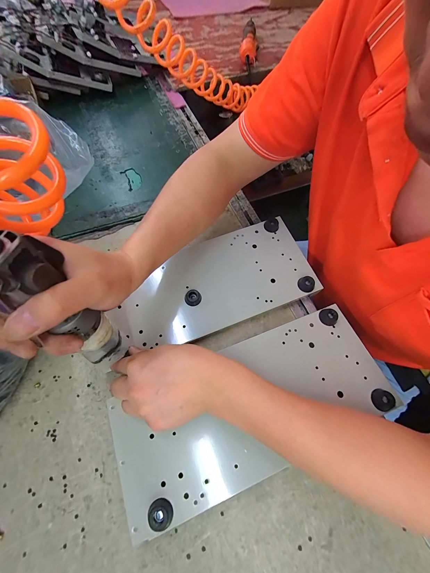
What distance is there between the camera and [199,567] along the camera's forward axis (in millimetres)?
250

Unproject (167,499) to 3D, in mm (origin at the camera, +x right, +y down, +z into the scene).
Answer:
(-50, 227, 253)

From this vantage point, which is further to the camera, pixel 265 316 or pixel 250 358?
pixel 265 316

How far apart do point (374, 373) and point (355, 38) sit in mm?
358

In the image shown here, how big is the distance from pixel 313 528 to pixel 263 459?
0.304 ft

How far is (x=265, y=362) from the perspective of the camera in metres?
0.327

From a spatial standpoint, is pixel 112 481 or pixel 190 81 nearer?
pixel 112 481

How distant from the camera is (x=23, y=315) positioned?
0.490 feet

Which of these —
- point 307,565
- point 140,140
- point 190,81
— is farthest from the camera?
point 140,140

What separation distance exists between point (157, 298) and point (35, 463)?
0.245 m

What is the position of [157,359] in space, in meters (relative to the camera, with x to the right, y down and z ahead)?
(-0.060, 0.076, 0.248)

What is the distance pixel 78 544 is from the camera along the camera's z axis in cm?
25.6

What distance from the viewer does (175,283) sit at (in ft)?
1.206

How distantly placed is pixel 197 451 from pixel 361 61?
42.3cm

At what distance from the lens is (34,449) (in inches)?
11.57

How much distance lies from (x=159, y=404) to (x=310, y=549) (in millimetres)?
231

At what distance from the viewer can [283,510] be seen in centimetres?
27.2

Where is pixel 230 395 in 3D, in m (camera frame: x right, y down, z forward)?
(0.015, 0.108, 0.238)

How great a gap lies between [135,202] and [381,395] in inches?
19.94

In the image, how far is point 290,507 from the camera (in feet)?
0.898

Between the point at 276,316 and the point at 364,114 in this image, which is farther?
the point at 276,316

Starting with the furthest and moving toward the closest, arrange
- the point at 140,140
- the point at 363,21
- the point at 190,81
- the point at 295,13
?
the point at 295,13 → the point at 140,140 → the point at 190,81 → the point at 363,21

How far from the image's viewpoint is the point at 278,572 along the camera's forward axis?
0.817ft
